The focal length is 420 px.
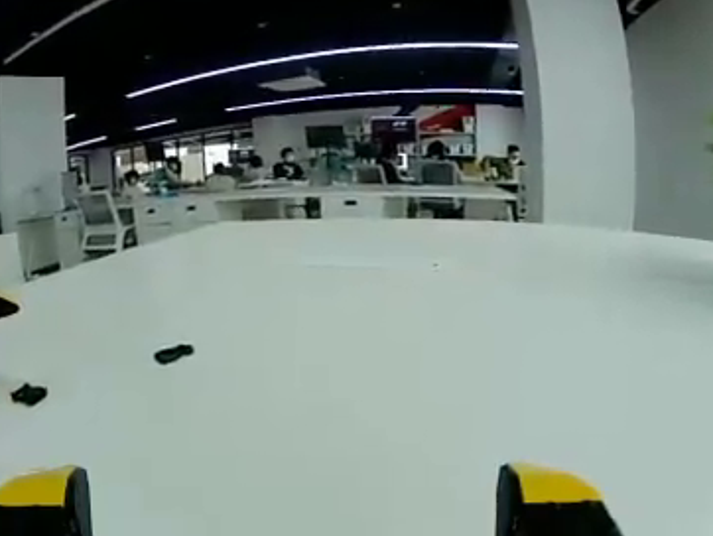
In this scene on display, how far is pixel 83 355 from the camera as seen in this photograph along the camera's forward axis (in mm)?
313

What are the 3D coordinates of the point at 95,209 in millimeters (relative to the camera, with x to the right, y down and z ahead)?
(-2070, -508, 2861)

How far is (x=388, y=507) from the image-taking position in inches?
6.77

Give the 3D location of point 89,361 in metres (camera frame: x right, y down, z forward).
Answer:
(-0.231, 0.080, 0.304)

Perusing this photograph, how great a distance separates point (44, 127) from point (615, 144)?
559.2cm

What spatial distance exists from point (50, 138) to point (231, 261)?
4.865 meters

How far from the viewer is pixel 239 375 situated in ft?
0.962

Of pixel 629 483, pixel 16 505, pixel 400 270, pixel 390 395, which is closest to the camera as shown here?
pixel 16 505

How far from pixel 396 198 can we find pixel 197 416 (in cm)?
260.0

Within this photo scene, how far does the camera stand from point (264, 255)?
0.718 m

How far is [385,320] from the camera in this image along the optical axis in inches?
15.91

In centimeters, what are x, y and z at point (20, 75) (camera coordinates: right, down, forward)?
(-387.9, -246.0, 339.8)

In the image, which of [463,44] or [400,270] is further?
[463,44]

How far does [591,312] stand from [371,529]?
0.367 m

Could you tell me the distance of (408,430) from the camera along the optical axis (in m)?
0.232

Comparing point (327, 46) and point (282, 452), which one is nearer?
point (282, 452)

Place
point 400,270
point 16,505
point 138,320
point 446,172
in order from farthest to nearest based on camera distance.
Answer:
point 446,172 > point 400,270 > point 138,320 > point 16,505

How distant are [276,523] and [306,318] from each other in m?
0.256

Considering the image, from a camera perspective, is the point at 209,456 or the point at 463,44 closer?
the point at 209,456

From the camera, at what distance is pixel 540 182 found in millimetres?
2517

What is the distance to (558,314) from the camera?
409 millimetres

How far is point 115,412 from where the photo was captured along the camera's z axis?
235mm

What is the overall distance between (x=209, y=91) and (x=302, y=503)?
5.740 meters
